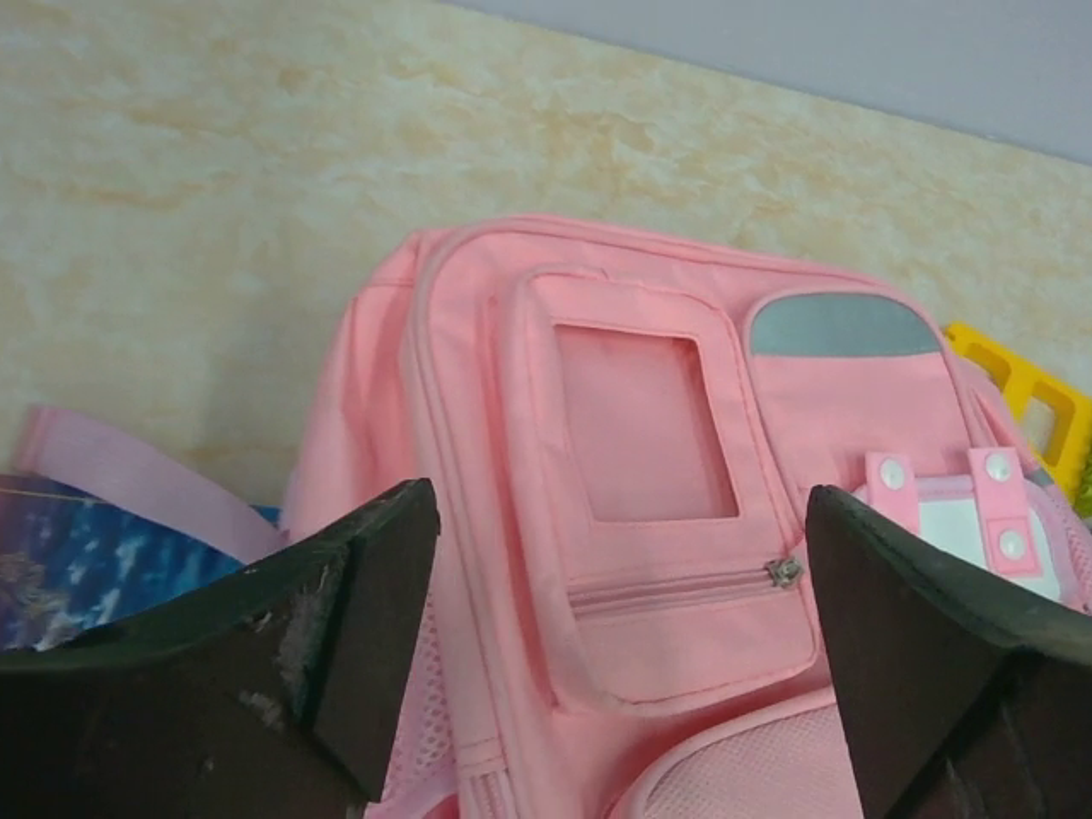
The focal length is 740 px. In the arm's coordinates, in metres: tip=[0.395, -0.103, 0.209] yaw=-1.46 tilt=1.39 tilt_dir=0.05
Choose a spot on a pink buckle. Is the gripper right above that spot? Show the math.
Pink buckle: pixel (1004, 511)
Going straight down, the gripper lands at: (522, 601)
Gap right in the image ≈ 0.210 m
Gap up in the image ≈ 0.060 m
Image right, in the arm's axes = (cos(yaw), sin(yaw)) = (cos(-1.46), sin(-1.46)) = (0.111, -0.994)
Image up, in the arm's axes = (-sin(yaw), cos(yaw)) = (0.994, 0.111)
Move = gap right × image right + gap up × image up = 0.210 × (0.111, -0.994) + 0.060 × (0.994, 0.111) = (0.083, -0.202) m
Target = tip + move = (0.395, -0.103) + (0.083, -0.202) = (0.478, -0.305) m
Distance to move = √(0.083² + (-0.202)²) = 0.218 m
Lined up (within 0.02 m)? 0.218 ≥ 0.02, so no
